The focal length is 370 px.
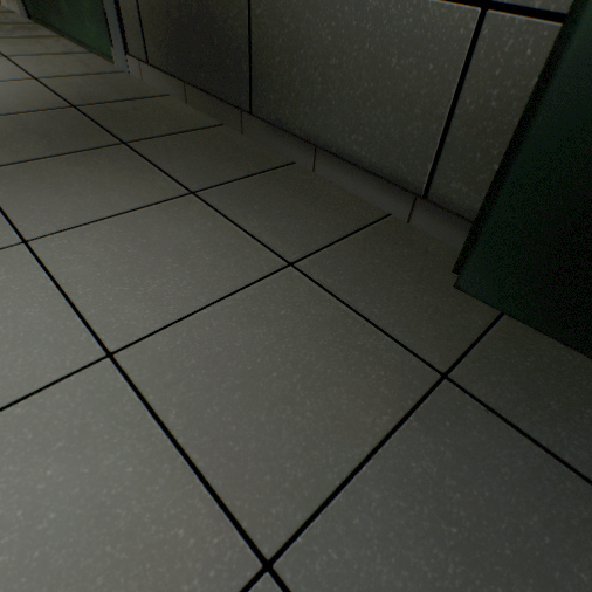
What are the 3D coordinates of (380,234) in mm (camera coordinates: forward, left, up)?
(1210, -280, 201)

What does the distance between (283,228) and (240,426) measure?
68 cm

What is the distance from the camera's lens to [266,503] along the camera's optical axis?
0.60 meters

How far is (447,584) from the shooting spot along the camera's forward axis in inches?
20.7

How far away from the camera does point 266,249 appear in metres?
1.10

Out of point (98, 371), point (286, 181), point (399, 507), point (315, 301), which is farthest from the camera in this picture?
point (286, 181)

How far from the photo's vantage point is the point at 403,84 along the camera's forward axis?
111cm

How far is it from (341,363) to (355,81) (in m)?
0.95

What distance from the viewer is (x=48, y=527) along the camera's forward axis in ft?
1.84

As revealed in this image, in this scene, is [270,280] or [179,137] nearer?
[270,280]

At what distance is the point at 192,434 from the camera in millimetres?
674

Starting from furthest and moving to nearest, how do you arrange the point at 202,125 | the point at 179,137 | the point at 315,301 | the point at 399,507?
the point at 202,125, the point at 179,137, the point at 315,301, the point at 399,507

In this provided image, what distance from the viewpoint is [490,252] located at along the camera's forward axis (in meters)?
0.87

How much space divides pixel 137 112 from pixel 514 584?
213cm

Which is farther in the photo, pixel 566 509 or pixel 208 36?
pixel 208 36

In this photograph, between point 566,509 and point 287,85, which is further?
point 287,85

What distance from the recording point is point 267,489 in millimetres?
611

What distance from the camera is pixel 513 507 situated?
1.99ft

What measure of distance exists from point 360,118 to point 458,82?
1.15ft

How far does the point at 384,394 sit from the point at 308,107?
44.7 inches

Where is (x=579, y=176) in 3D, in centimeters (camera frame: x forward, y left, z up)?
(69, -54, 23)

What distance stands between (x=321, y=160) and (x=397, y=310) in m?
0.78

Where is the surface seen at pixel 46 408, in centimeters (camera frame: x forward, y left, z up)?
(70, 44, -20)
